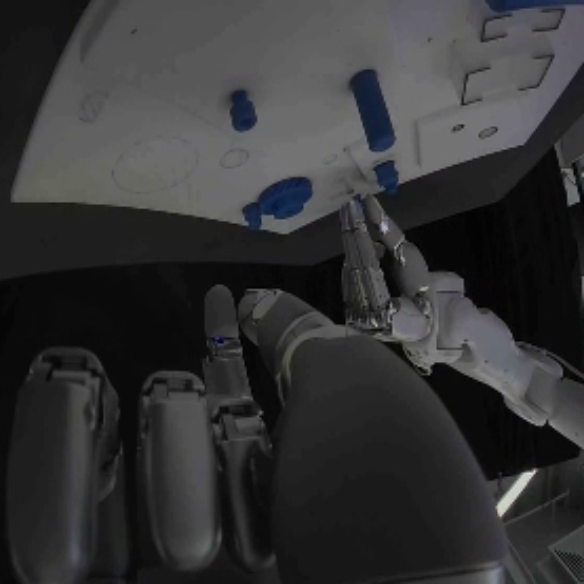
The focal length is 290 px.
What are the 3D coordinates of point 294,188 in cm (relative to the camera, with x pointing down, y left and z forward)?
(-8.5, -0.3, 28.9)

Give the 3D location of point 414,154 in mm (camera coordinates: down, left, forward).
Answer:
(-129, -137, 300)

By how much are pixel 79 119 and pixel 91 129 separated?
1.1cm

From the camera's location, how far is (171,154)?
184 millimetres

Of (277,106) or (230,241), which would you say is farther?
(230,241)

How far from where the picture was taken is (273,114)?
170 mm

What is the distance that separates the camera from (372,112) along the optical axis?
0.488 feet

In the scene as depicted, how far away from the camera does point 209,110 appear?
14.4cm

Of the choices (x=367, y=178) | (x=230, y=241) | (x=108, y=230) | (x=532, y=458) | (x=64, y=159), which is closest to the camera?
(x=64, y=159)

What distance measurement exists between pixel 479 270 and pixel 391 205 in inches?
41.99

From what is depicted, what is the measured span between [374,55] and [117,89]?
0.431 ft

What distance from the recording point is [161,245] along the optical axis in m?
0.33

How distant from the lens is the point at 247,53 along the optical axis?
0.386ft

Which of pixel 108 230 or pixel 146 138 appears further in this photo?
pixel 108 230

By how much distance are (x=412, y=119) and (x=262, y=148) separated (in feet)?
0.43

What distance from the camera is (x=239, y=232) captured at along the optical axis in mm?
403

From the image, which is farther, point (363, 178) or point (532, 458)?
point (532, 458)

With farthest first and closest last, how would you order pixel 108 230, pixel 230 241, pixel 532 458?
1. pixel 532 458
2. pixel 230 241
3. pixel 108 230

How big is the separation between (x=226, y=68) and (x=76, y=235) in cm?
18.9

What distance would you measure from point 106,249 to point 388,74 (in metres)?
0.29

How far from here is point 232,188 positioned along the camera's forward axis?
0.875 ft

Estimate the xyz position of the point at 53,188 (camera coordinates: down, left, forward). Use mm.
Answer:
(-64, 155, 148)

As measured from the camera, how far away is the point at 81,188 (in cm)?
16.4
